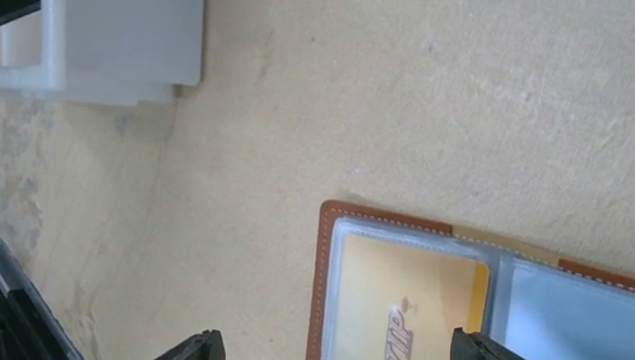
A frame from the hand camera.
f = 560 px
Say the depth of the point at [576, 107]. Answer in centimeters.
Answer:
17
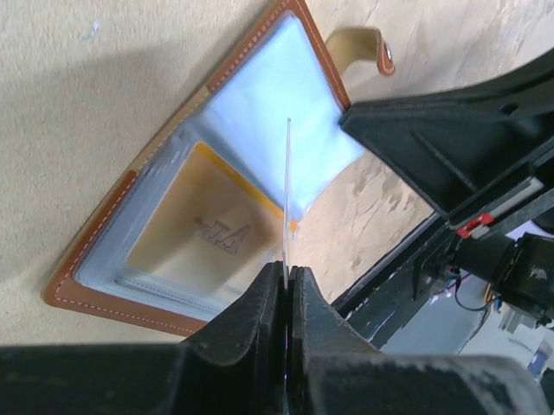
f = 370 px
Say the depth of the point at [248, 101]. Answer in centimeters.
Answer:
17
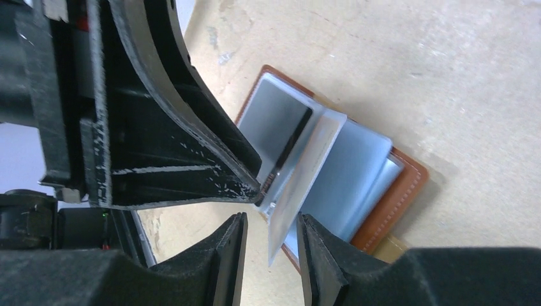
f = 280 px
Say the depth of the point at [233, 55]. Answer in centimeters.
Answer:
28
